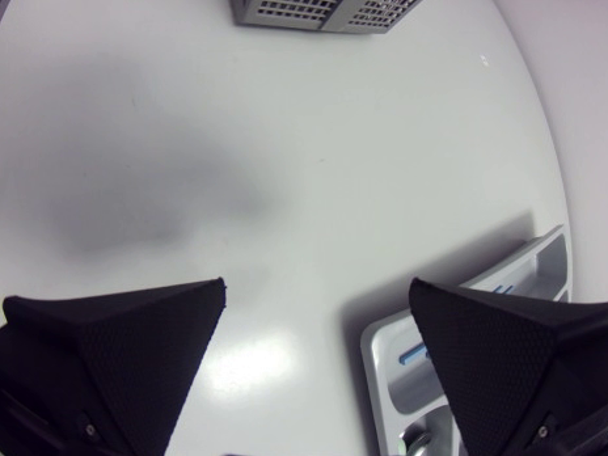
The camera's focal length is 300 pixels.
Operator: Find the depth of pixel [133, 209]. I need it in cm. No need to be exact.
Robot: 15 centimeters
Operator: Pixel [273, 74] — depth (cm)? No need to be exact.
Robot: 20 centimeters
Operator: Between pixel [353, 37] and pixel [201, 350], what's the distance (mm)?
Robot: 276 millimeters
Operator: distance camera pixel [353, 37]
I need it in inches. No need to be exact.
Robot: 9 inches
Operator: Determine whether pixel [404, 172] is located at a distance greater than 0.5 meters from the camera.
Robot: no
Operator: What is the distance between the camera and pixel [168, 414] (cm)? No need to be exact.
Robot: 7 centimeters
